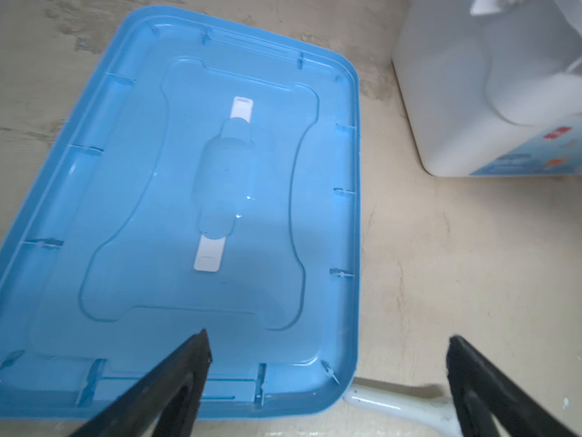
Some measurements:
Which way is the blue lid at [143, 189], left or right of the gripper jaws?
Left.
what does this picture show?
a gripper's view of a flat plastic piece with a raised rim, next to a container on a scuffed light surface.
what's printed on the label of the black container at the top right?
the container is white, not black
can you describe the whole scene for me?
a blue plastic lid or shallow tray with rounded corners lies on a worn beige surface. a white container with a colourful label stands at the upper right, and a thin pale stick-like object pokes out near the bottom. two dark gripper fingers reach in from the bottom edge.
